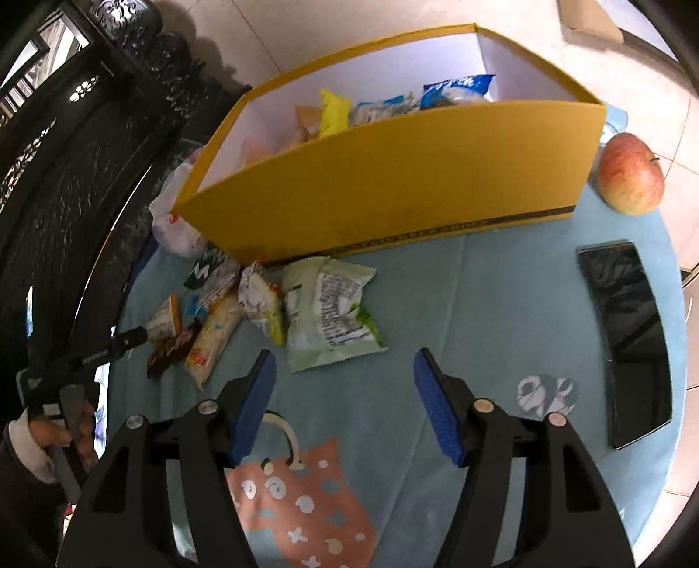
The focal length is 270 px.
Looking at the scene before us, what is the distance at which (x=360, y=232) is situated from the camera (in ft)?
0.685

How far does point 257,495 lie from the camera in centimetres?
17.2

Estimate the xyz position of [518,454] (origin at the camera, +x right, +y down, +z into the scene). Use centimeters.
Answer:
(5.5, 5.3, 6.0)

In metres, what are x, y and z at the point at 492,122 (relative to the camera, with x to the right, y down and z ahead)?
(0.080, -0.090, 0.110)

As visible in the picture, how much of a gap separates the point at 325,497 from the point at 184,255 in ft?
1.094

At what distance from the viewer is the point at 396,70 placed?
0.249m

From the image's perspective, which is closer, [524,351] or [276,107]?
[524,351]

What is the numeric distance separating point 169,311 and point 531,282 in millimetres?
383

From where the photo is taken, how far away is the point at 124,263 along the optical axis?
1.048 ft

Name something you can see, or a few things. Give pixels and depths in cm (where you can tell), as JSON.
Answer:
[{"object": "red apple", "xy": [629, 175]}, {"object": "yellow box", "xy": [393, 184], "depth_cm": 16.2}, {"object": "green-white packet", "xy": [328, 315], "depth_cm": 18.7}, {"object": "black phone", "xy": [629, 341]}]

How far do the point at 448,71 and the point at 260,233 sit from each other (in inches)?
12.02

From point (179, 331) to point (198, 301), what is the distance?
72 mm

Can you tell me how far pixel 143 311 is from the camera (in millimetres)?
323

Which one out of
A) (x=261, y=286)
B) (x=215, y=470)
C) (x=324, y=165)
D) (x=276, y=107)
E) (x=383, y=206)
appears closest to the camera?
(x=215, y=470)

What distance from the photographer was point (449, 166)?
14.5cm

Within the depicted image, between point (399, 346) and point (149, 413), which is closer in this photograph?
point (399, 346)

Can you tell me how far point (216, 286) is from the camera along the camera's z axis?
0.251 meters

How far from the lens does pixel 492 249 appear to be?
191mm
